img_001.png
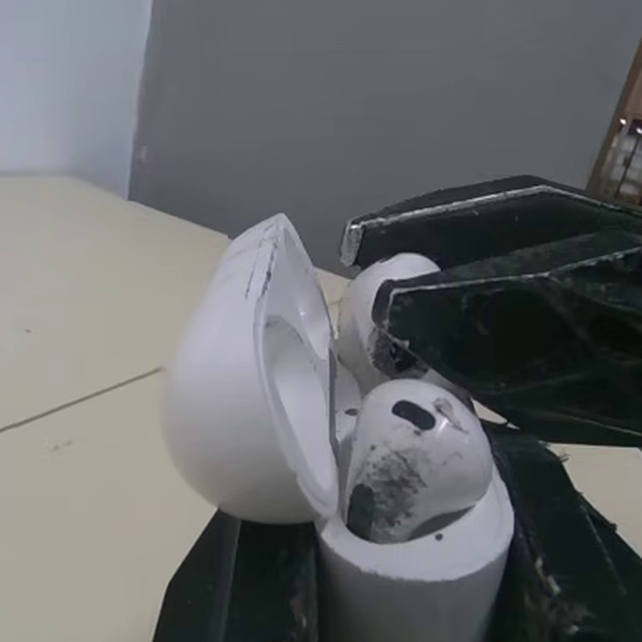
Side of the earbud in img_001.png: right.
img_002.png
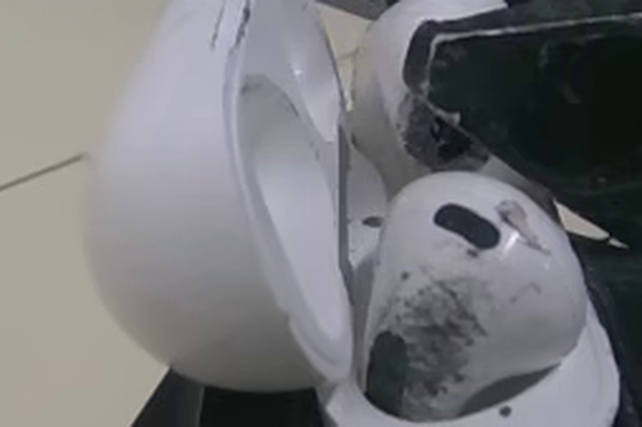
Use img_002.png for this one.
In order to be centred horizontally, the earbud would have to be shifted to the left.
